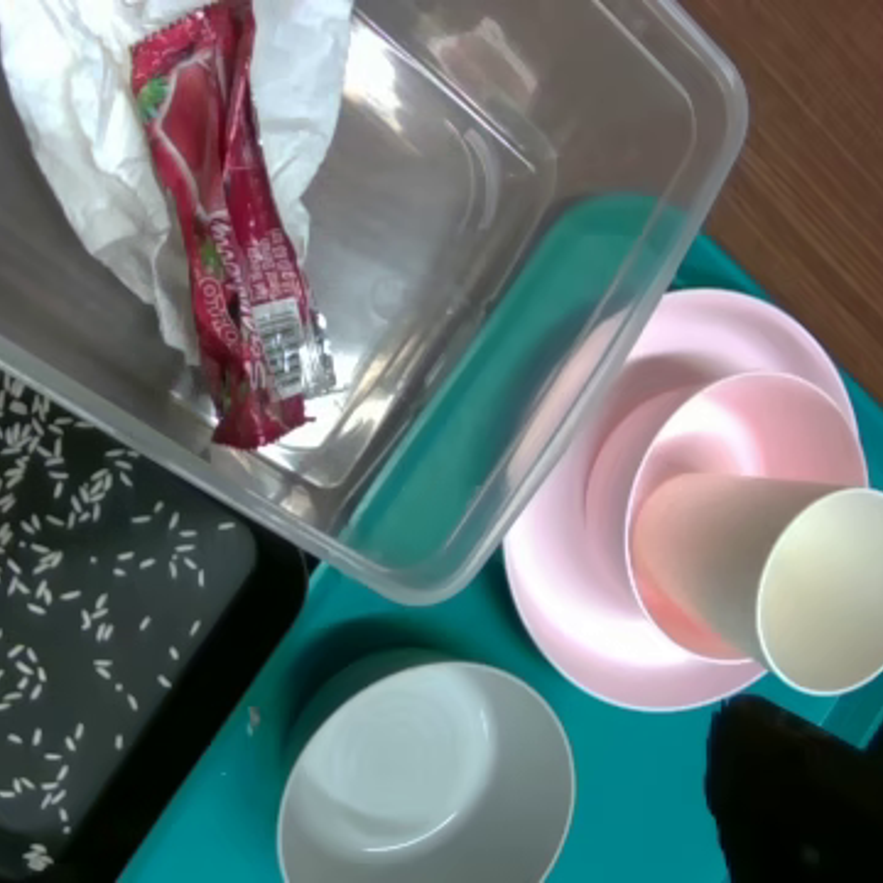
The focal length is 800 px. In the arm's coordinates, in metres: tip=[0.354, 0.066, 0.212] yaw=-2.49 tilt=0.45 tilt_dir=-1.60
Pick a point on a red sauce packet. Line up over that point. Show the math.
Red sauce packet: at (261, 344)
Where the gripper would land: (163, 468)
Offset right in the image ≈ 0.030 m
Offset up in the image ≈ 0.048 m
Image right, in the arm's axes = (cos(yaw), sin(yaw)) = (cos(-2.49), sin(-2.49)) = (-0.795, -0.606)
Image up, in the arm's axes = (-sin(yaw), cos(yaw)) = (0.606, -0.795)
Move = offset right × image right + offset up × image up = 0.030 × (-0.795, -0.606) + 0.048 × (0.606, -0.795) = (0.005, -0.056) m
Goal = tip + move = (0.354, 0.066) + (0.005, -0.056) = (0.359, 0.010) m
Length of the move = √(0.005² + (-0.056)²) = 0.056 m
Lined up to begin with (within 0.02 m)? 0.056 ≥ 0.02, so no
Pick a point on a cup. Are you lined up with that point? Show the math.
Cup: at (788, 560)
Where the gripper would land: (163, 468)
Offset right in the image ≈ 0.204 m
Offset up in the image ≈ -0.025 m
Image right, in the arm's axes = (cos(yaw), sin(yaw)) = (cos(-2.49), sin(-2.49)) = (-0.795, -0.606)
Image up, in the arm's axes = (-sin(yaw), cos(yaw)) = (0.606, -0.795)
Move = offset right × image right + offset up × image up = 0.204 × (-0.795, -0.606) + (-0.025) × (0.606, -0.795) = (-0.177, -0.104) m
Goal = tip + move = (0.354, 0.066) + (-0.177, -0.104) = (0.177, -0.038) m
Length of the move = √((-0.177)² + (-0.104)²) = 0.205 m
Lined up (within 0.02 m)? 0.205 ≥ 0.02, so no
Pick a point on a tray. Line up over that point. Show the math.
Tray: at (641, 813)
Where the gripper would land: (163, 468)
Offset right in the image ≈ 0.226 m
Offset up in the image ≈ -0.176 m
Image right, in the arm's axes = (cos(yaw), sin(yaw)) = (cos(-2.49), sin(-2.49)) = (-0.795, -0.606)
Image up, in the arm's axes = (-sin(yaw), cos(yaw)) = (0.606, -0.795)
Move = offset right × image right + offset up × image up = 0.226 × (-0.795, -0.606) + (-0.176) × (0.606, -0.795) = (-0.286, 0.003) m
Goal = tip + move = (0.354, 0.066) + (-0.286, 0.003) = (0.068, 0.069) m
Length of the move = √((-0.286)² + 0.003²) = 0.286 m
Lined up to begin with (within 0.02 m)? 0.286 ≥ 0.02, so no
